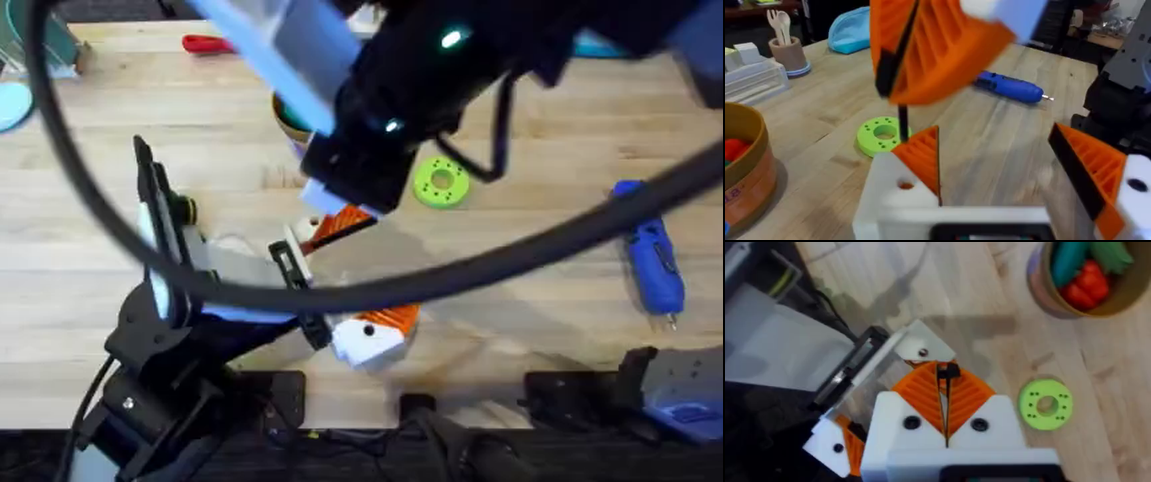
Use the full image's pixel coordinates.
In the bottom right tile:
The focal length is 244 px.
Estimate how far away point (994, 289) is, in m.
0.40
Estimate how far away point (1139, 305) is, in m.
0.40
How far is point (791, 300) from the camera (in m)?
0.23
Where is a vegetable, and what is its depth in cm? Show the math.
Pixel: (1071, 257)
Edge pixels: (1052, 261), (1081, 265)
Size in the image = √((1081 - 1052)² + (265 - 261)²) = 29 px
True size ≈ 3.7 cm
Distance from the camera = focal length × true size / size in the image = 244 × 3.7 / 29 = 31.1 cm
